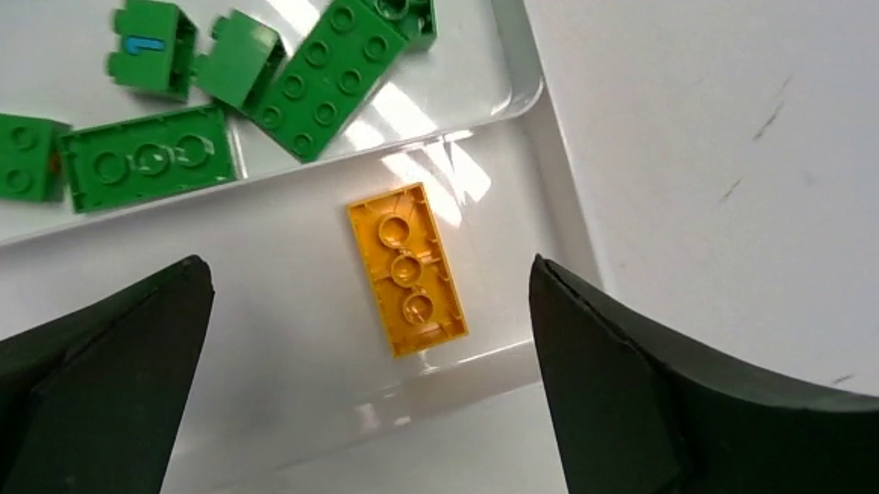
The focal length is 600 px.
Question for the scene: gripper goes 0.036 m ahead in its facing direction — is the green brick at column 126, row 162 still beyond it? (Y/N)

Y

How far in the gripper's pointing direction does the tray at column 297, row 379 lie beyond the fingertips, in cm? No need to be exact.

2 cm

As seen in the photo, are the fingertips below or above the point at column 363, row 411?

Above

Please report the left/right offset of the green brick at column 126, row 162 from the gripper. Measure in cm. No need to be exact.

Left 10 cm

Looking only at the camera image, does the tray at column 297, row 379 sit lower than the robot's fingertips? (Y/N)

Y

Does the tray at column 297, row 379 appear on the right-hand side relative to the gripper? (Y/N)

N

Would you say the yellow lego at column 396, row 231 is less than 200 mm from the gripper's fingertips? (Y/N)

Y

